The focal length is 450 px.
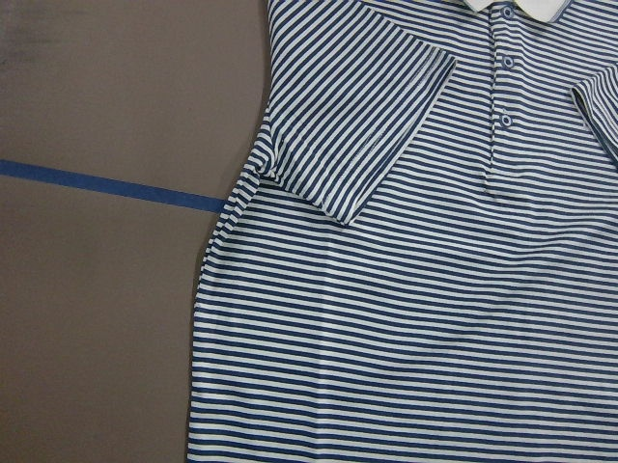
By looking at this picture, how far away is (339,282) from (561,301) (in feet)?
0.578

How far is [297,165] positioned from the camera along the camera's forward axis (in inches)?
12.50

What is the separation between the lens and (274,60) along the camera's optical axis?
13.12 inches

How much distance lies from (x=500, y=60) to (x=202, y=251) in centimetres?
28.6

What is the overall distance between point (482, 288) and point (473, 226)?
4.8 cm

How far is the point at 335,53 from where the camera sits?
0.345 metres

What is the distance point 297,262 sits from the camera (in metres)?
0.312

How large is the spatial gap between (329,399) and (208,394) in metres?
0.080

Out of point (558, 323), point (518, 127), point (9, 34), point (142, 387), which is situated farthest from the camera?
point (518, 127)

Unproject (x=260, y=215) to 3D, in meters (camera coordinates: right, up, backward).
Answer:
(-0.034, 0.013, -0.313)

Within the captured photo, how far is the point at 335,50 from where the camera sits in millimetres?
345

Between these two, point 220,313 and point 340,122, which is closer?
point 220,313

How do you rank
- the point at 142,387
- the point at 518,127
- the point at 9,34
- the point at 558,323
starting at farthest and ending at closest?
the point at 518,127 > the point at 558,323 > the point at 9,34 > the point at 142,387

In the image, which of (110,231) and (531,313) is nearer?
(110,231)

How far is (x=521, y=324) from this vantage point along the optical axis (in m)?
0.335

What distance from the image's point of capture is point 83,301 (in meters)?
0.282

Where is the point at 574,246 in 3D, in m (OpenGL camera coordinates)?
(0.209, -0.010, -0.355)

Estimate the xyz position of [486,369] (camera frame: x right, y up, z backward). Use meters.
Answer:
(0.127, -0.098, -0.324)

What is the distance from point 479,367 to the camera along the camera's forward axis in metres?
0.323

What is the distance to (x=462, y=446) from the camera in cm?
31.1

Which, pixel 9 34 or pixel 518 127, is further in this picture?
pixel 518 127

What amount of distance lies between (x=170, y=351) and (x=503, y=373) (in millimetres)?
234

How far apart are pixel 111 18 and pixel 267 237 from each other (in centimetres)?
19.2
